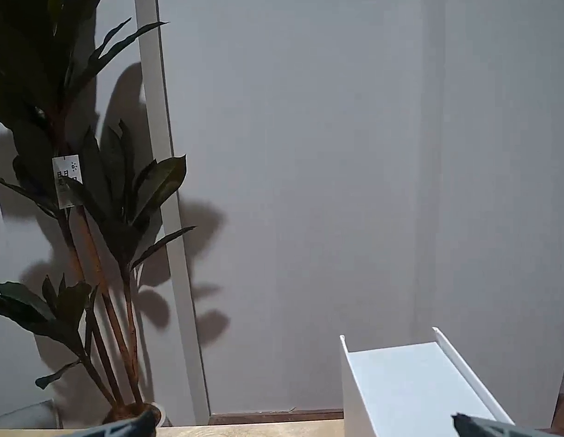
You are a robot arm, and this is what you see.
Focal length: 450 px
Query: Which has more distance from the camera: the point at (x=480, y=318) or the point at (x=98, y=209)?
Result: The point at (x=480, y=318).
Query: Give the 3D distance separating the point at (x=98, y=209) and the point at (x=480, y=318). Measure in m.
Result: Roughly 1.16 m.
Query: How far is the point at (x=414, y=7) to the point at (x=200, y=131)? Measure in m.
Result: Roughly 0.74 m.
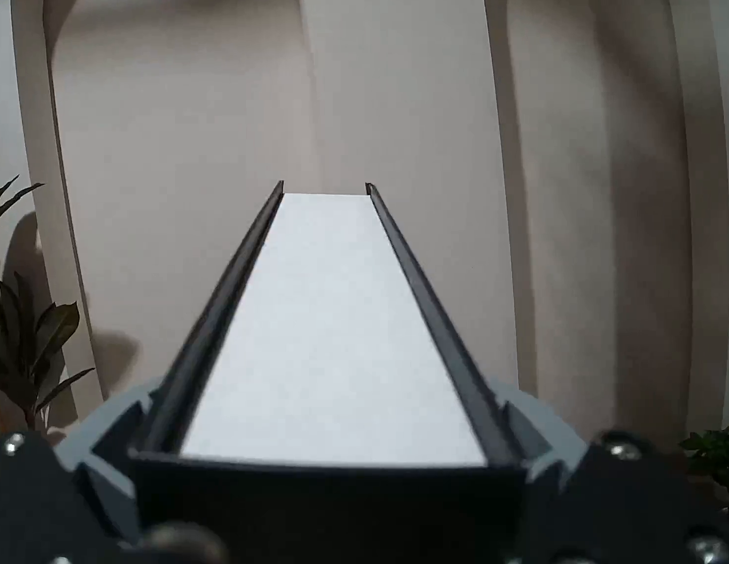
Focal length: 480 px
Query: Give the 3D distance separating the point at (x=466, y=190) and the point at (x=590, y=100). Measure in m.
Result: Roughly 0.61 m.
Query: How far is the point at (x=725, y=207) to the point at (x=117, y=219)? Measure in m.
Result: Roughly 1.94 m.
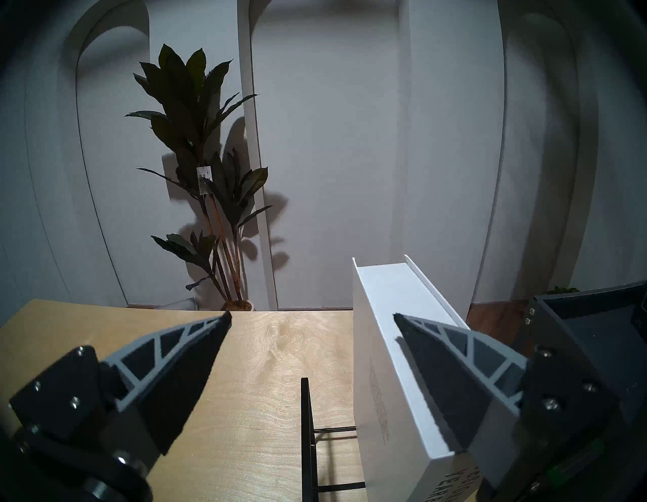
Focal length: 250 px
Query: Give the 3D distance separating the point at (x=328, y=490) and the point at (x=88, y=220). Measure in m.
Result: Roughly 2.12 m.
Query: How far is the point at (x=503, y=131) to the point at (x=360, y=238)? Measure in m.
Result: Roughly 1.06 m.
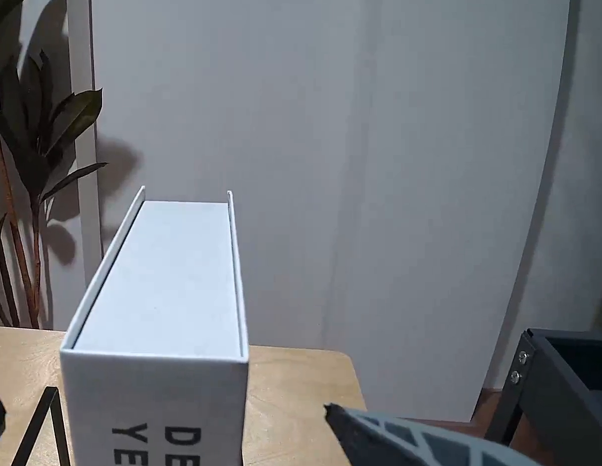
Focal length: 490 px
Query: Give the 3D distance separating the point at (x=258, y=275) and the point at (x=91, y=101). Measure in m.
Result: Roughly 0.79 m.
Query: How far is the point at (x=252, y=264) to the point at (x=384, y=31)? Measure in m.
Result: Roughly 0.80 m.
